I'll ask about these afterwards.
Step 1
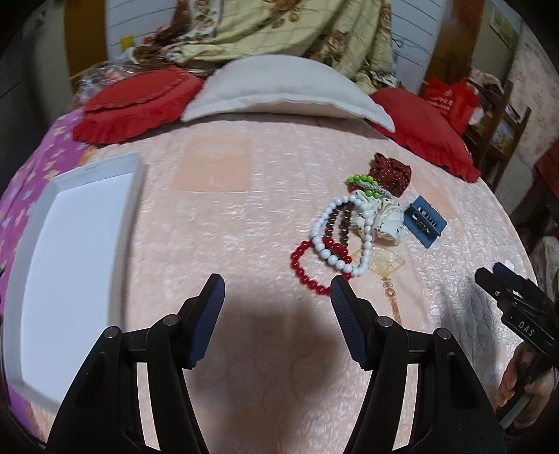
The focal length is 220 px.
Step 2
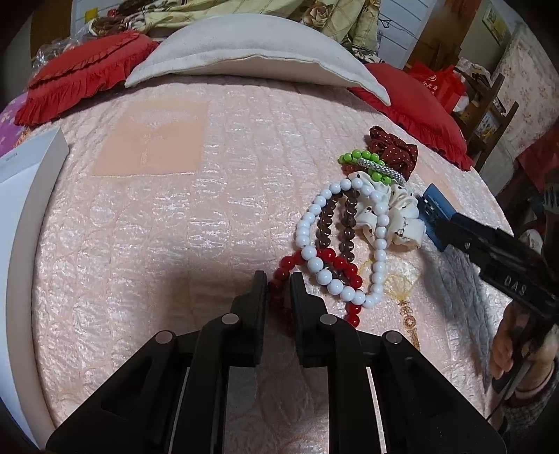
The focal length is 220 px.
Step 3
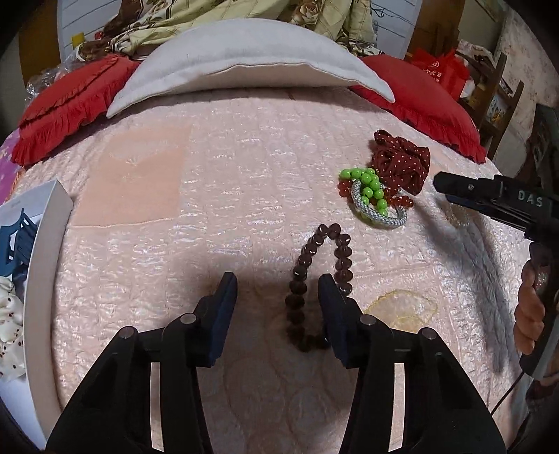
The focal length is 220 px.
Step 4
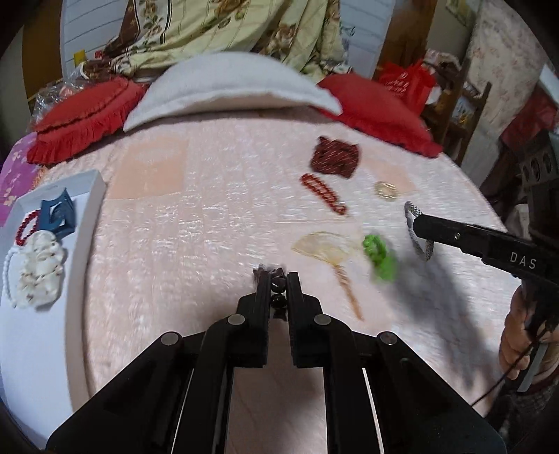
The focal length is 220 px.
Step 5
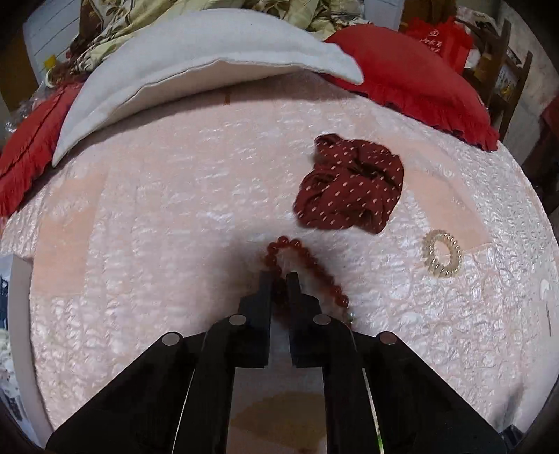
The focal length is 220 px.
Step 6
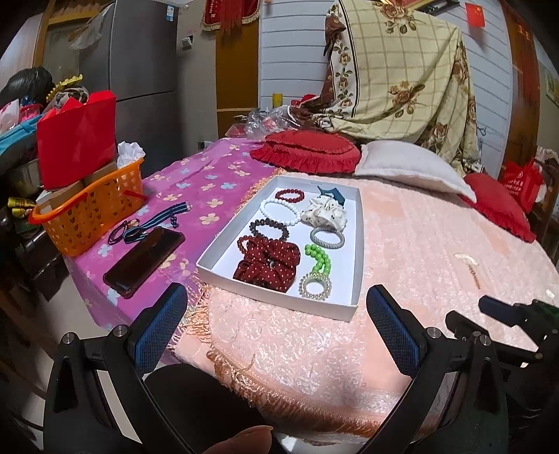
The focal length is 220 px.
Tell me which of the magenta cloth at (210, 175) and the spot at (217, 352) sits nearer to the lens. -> the spot at (217, 352)
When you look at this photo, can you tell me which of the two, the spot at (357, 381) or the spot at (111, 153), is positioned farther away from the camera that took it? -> the spot at (111, 153)
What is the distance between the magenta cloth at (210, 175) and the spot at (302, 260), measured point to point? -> ~0.438 m
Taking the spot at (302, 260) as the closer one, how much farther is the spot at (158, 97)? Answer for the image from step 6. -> ~0.693 m
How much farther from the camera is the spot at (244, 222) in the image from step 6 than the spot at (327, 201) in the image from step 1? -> 0.114 m
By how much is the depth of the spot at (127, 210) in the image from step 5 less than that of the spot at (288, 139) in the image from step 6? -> 0.513 m
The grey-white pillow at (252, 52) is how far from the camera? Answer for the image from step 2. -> ~0.221 m
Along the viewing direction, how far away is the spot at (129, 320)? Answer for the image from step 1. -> ~0.155 m
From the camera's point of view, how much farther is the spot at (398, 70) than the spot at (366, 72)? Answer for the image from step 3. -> ~0.085 m
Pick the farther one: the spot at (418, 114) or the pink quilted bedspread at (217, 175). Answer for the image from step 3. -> the spot at (418, 114)
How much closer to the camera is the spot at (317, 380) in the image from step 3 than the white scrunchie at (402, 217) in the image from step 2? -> 0.043 m
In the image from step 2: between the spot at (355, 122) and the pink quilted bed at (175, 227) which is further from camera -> the spot at (355, 122)
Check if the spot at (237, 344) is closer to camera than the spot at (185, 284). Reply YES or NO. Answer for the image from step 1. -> YES
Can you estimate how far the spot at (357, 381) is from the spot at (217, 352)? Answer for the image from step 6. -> ~0.146 m
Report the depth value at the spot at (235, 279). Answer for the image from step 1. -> ~0.198 m
